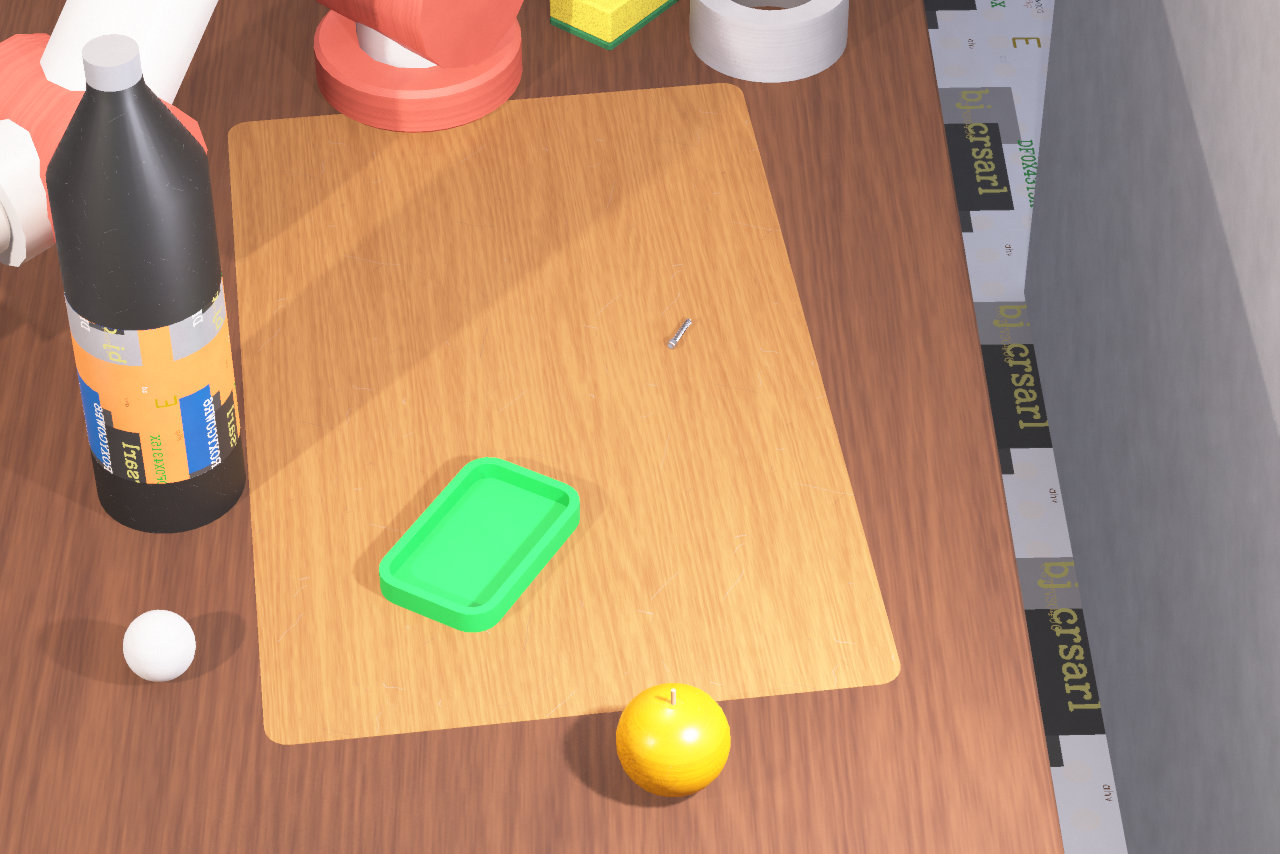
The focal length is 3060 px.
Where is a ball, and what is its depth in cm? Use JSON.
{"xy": [159, 645], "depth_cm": 167.4}
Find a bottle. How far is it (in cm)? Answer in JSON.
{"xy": [145, 301], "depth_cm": 167.2}
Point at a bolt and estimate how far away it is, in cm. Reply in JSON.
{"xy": [678, 335], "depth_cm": 191.3}
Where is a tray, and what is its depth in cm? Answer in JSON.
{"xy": [479, 544], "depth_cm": 177.7}
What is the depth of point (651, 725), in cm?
160.4
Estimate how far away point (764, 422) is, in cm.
186.0
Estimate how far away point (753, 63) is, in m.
2.113
